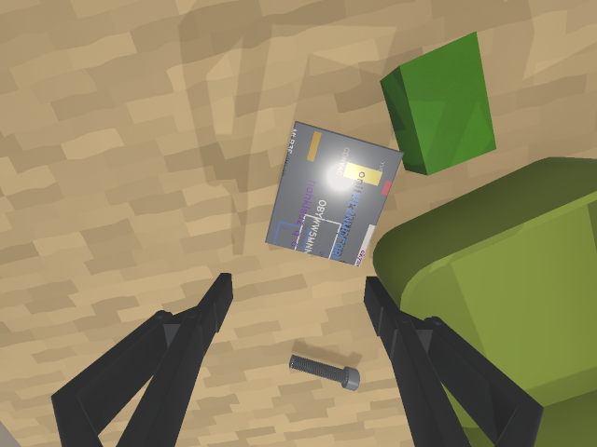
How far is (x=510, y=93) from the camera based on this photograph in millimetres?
146

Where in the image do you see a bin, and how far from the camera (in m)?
(513,287), 0.181 m

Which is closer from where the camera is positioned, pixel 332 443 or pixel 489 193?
pixel 489 193

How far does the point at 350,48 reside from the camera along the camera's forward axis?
14.0cm

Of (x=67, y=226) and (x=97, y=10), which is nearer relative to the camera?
(x=97, y=10)

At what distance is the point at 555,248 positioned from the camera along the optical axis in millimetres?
171

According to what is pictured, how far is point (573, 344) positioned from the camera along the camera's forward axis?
0.641ft

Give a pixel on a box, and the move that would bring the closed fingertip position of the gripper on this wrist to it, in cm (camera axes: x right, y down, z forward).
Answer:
[331, 194], offset (1.8, -5.7, -2.8)

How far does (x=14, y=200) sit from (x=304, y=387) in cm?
25.5

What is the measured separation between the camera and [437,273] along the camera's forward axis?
7.02 inches

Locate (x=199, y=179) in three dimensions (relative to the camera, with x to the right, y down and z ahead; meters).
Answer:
(-0.064, -0.029, 0.163)

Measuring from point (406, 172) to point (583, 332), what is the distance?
0.19 meters

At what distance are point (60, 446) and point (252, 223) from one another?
0.986 ft

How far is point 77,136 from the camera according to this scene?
15.6 centimetres

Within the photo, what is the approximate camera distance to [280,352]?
205 millimetres

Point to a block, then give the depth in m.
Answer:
(440, 107), 0.121 m

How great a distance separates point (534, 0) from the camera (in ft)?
0.43

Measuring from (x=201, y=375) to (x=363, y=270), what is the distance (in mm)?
163

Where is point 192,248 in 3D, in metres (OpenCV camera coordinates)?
(-0.075, 0.017, 0.178)

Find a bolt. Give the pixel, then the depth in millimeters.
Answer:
[327, 372], 197 millimeters

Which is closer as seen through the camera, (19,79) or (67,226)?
(19,79)
